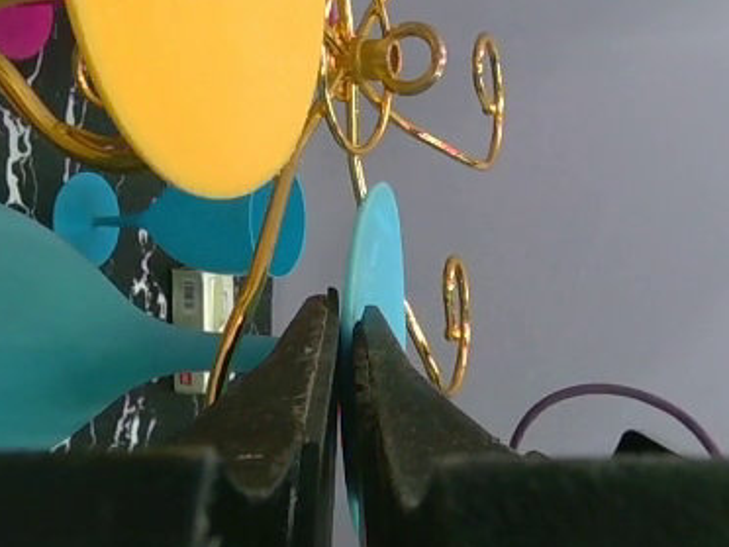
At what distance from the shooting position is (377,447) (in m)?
0.08

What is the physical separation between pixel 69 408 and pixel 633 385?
0.70m

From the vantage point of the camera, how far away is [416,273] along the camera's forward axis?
2.856 feet

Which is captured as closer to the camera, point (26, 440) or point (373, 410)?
point (373, 410)

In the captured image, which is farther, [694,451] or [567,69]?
[567,69]

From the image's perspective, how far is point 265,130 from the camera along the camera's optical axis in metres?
0.13

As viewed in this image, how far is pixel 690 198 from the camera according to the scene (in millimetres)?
761

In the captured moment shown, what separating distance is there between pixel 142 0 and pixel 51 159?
0.49 m

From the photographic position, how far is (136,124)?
9.8 cm

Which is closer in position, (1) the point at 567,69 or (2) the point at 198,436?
(2) the point at 198,436

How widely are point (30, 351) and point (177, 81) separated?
80 mm

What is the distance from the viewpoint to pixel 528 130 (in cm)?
82.5

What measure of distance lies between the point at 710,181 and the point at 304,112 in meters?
0.71

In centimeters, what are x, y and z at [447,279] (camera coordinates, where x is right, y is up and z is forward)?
(3.0, -0.2, 28.0)

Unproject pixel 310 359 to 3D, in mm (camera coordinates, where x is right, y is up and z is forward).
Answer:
(-8, -12, 108)

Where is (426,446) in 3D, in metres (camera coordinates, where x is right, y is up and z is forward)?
(0.006, -0.018, 0.081)

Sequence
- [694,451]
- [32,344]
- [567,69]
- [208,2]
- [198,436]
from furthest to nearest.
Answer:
[567,69] > [694,451] > [32,344] > [208,2] > [198,436]

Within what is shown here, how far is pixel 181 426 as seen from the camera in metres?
0.72

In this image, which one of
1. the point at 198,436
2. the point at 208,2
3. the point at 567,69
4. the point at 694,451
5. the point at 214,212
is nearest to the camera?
the point at 198,436

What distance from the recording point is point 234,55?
122mm

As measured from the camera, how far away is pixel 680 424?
2.497ft

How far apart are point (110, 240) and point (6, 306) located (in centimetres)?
45.9

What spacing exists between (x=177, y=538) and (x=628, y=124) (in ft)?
2.69
